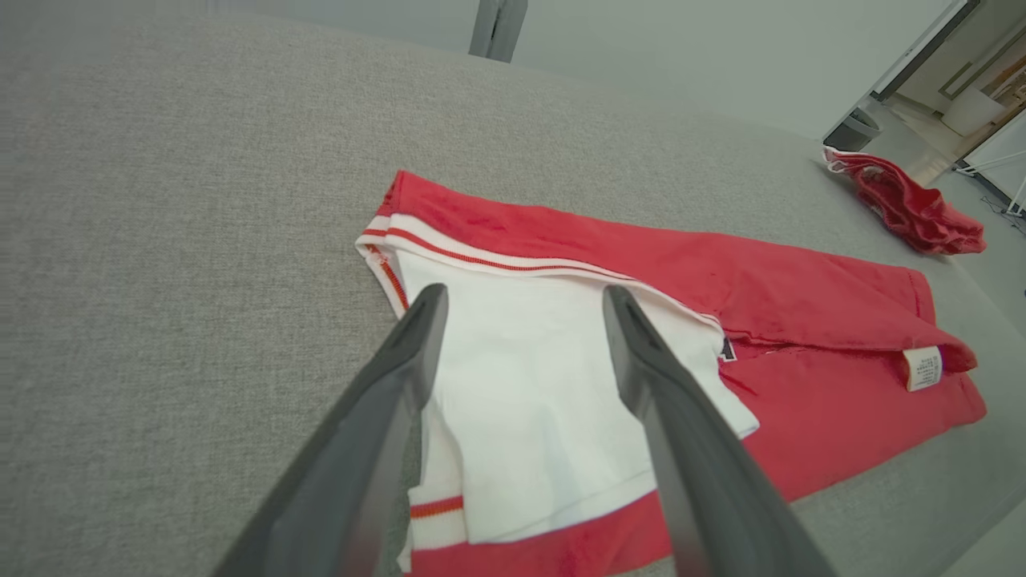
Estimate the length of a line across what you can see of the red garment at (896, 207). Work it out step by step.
Physical size ≈ 5.0 cm
Opposite edges: (885, 223), (916, 183)
Size in the image = √((916 - 885)² + (223 - 183)²) = 51 px
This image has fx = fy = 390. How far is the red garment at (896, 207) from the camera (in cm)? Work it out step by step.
Depth = focal length × physical size / size in the image = 390 × 5.0 / 51 = 38.2 cm
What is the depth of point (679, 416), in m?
0.069
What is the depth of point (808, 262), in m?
0.278
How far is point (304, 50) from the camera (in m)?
0.277
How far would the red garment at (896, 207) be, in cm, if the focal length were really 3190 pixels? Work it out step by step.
Depth = focal length × physical size / size in the image = 3190 × 5.0 / 51 = 312.7 cm
